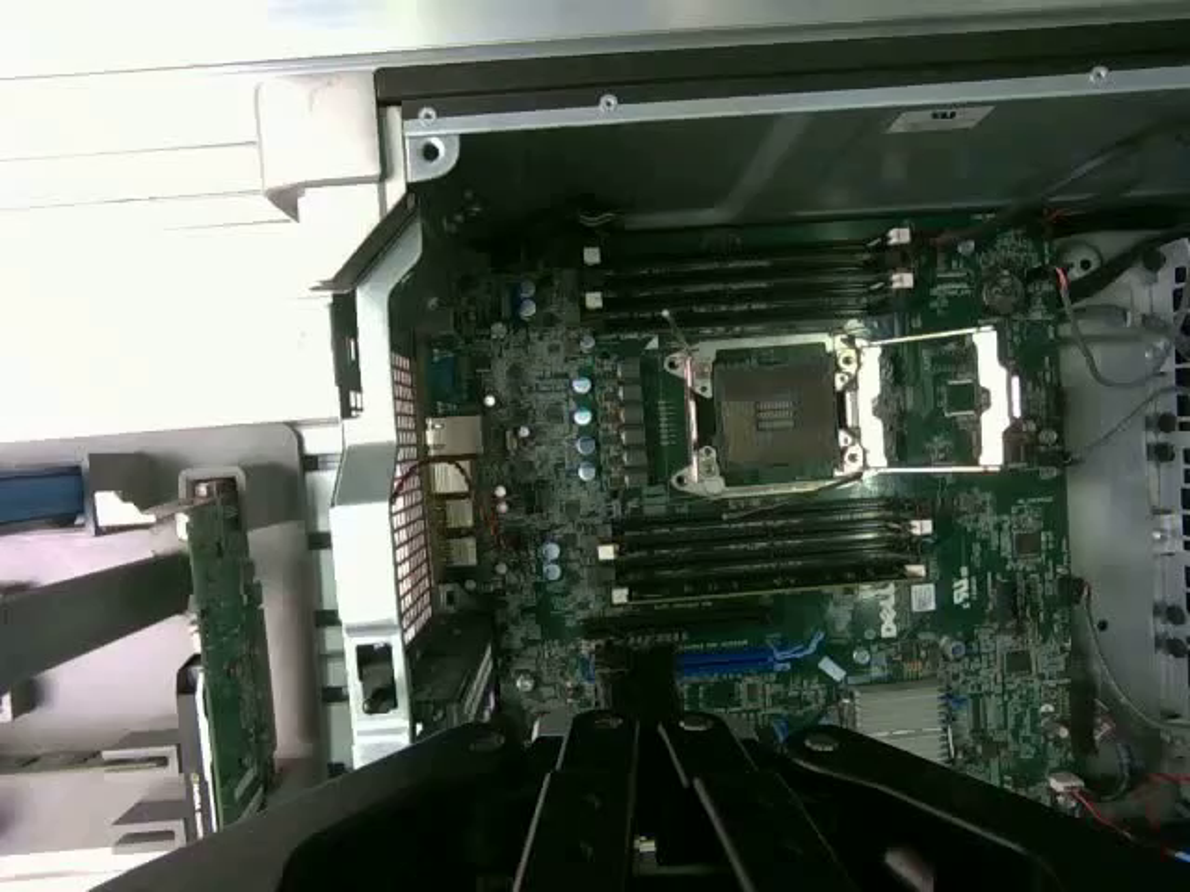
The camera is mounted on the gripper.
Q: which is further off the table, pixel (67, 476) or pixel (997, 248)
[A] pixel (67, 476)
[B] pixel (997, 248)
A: [A]
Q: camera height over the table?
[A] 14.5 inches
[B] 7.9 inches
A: [A]
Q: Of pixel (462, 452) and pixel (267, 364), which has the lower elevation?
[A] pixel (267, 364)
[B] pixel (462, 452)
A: [A]
